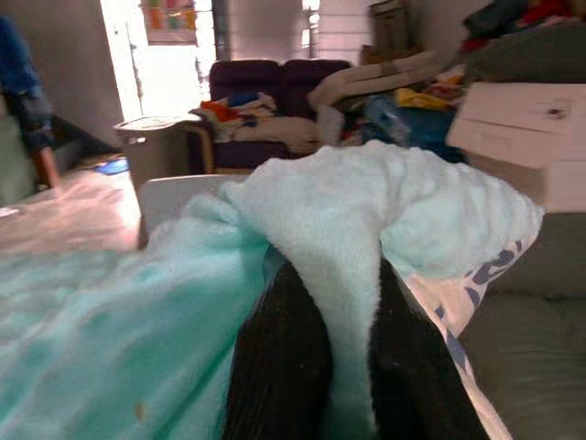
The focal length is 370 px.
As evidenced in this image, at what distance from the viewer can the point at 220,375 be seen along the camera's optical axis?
8.5 cm

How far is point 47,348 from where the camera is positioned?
0.292ft

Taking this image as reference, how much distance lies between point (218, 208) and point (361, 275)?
0.060 meters

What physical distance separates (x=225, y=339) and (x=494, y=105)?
107.2cm

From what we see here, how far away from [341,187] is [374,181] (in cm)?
1.6

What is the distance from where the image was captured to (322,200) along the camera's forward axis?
3.23 inches

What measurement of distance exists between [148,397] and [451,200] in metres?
0.106

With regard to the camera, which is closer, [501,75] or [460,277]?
[460,277]

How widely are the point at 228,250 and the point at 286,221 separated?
1.03 inches

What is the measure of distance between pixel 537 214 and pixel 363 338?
155mm

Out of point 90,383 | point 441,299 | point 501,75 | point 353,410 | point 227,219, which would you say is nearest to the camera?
point 353,410

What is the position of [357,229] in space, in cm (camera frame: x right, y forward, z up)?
(1.2, 7.1, -0.2)

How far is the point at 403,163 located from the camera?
0.123m

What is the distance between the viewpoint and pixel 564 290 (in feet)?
2.810

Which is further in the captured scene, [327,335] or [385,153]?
[385,153]

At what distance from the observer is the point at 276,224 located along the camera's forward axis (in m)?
0.085

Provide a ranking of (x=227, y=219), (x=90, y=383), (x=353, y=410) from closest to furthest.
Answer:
(x=353, y=410) → (x=90, y=383) → (x=227, y=219)

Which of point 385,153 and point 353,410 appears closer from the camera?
point 353,410

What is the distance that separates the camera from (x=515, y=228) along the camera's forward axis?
6.21 inches

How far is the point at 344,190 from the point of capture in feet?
0.296

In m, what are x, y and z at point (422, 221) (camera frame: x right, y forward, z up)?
(0.040, 0.117, -0.001)

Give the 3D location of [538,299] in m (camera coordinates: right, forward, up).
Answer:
(0.564, 0.858, -0.190)

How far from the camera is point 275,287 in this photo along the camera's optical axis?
66 millimetres
